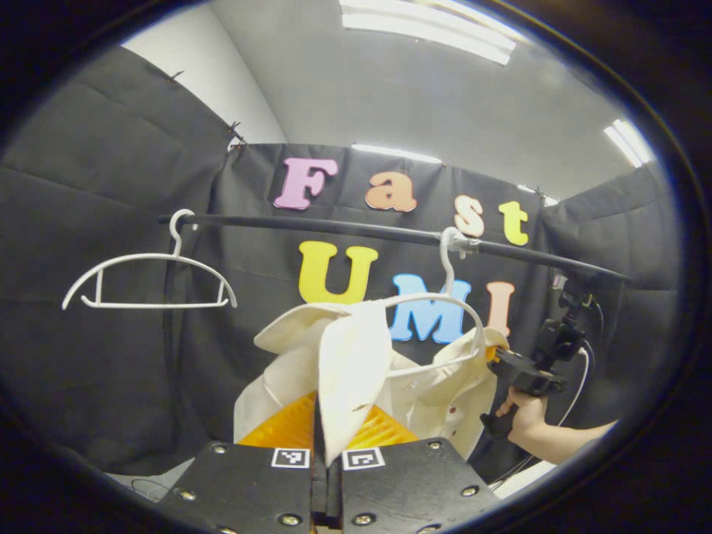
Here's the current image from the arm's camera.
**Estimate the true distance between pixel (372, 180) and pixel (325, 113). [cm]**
Looks like 172.3 cm.

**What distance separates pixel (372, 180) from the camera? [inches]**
Close to 41.7 in.

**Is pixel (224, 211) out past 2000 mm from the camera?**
no

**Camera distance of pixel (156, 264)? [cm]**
Approximately 73.2 cm.

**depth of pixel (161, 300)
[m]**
0.760 m or so.

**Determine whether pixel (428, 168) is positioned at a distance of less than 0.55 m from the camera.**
no

